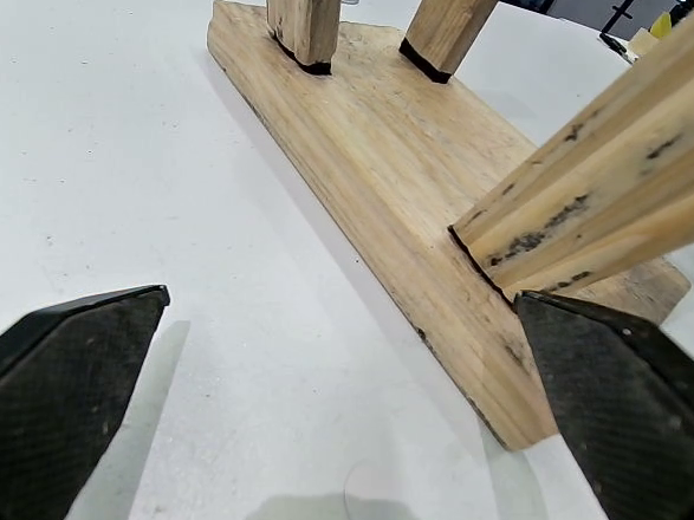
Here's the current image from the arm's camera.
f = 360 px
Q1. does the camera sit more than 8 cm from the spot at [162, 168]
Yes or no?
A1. yes

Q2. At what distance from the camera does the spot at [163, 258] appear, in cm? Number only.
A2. 11.4

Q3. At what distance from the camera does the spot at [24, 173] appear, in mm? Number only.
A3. 118

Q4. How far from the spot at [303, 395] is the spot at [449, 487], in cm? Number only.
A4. 4.9

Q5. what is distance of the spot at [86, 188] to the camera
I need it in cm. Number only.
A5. 12.1

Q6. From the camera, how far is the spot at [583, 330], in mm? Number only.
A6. 72

